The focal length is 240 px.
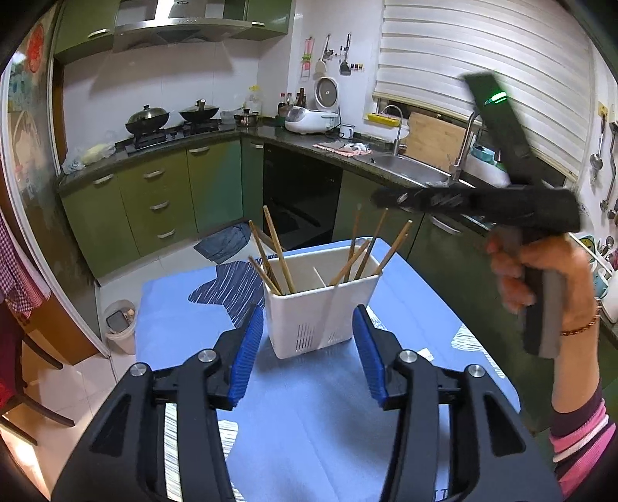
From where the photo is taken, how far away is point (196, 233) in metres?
1.633

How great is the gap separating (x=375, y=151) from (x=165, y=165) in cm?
122.8

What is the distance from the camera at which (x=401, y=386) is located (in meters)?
0.067

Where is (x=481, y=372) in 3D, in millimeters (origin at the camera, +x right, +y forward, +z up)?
(64, 62, -44)

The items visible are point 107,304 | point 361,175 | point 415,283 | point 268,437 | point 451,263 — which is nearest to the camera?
point 268,437

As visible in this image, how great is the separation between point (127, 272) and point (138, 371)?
177.2 cm

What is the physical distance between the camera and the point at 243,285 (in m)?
0.457

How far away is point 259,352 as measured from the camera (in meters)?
0.347

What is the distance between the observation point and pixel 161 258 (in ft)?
4.962

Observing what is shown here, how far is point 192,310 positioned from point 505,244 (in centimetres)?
45.8

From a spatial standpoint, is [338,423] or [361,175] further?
[361,175]

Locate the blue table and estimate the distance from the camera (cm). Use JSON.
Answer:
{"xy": [309, 405], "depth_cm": 28.5}

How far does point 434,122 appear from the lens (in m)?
1.055

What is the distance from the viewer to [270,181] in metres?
1.413

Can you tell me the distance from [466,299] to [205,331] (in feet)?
2.902

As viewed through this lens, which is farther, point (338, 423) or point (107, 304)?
point (107, 304)

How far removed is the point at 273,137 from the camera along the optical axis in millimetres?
1272

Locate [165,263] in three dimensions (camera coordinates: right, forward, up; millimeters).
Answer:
(-1003, 1478, -79)

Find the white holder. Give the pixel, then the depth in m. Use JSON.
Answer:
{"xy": [322, 309], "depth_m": 0.280}
